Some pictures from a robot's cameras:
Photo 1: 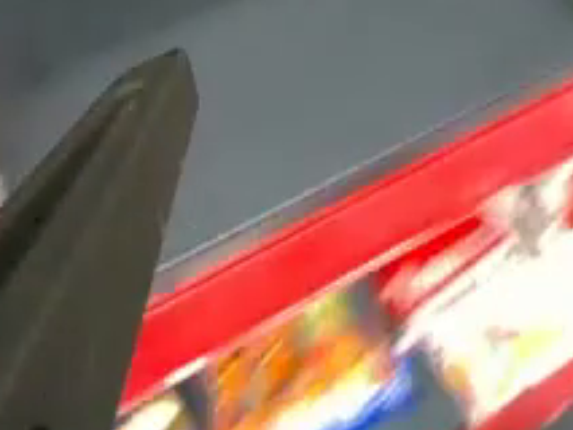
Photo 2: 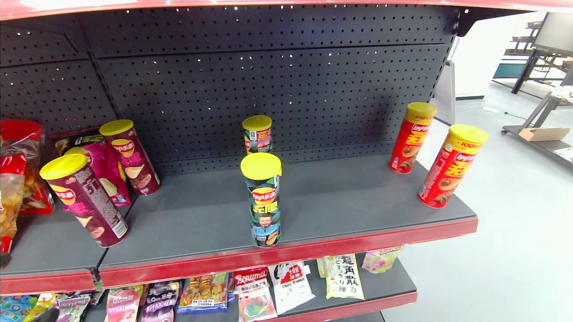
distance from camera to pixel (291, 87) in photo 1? around 0.458 metres
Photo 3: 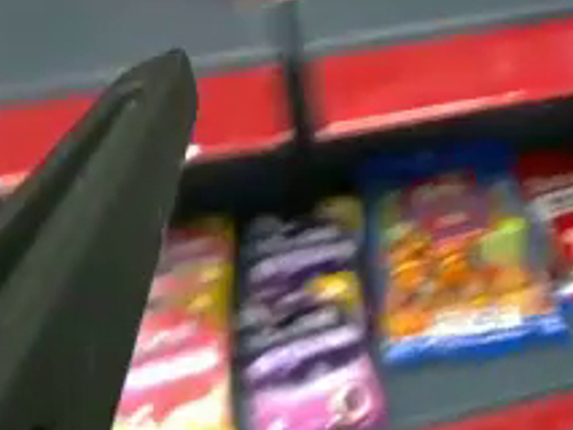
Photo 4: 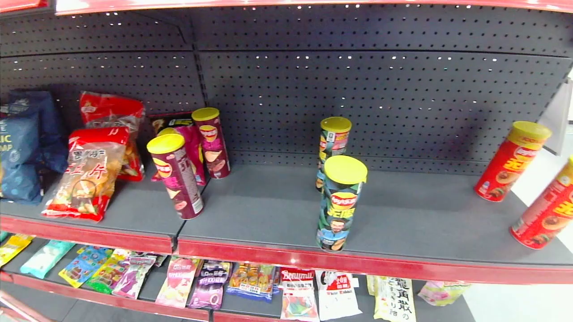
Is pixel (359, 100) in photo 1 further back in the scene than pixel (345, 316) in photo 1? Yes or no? no
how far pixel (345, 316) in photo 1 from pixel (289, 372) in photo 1 around 0.069 metres
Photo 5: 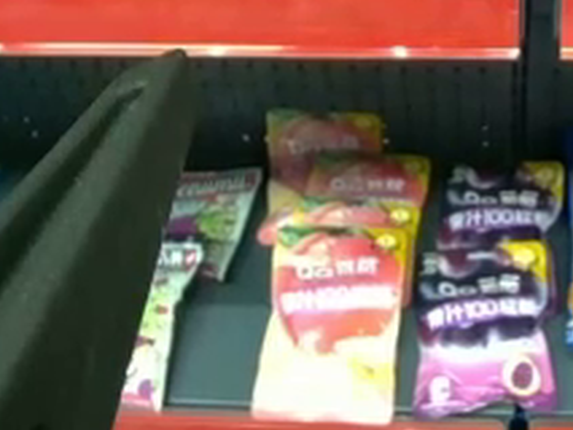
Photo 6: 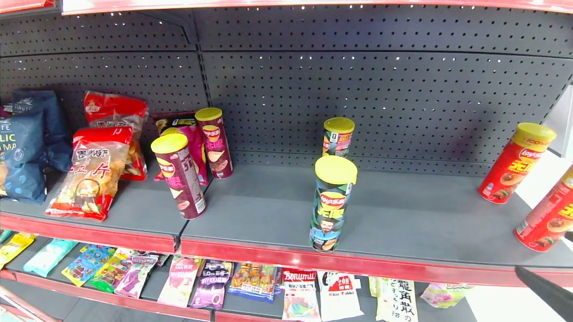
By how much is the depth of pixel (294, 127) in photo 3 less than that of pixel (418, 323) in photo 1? 0.319 metres
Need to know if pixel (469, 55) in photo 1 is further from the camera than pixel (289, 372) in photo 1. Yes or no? no
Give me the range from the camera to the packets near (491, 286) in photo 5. around 0.741 metres
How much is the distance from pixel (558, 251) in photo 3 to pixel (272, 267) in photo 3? around 0.273 metres
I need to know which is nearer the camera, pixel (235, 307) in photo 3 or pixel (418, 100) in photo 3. pixel (418, 100) in photo 3
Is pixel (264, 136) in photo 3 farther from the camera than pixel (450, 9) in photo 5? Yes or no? yes
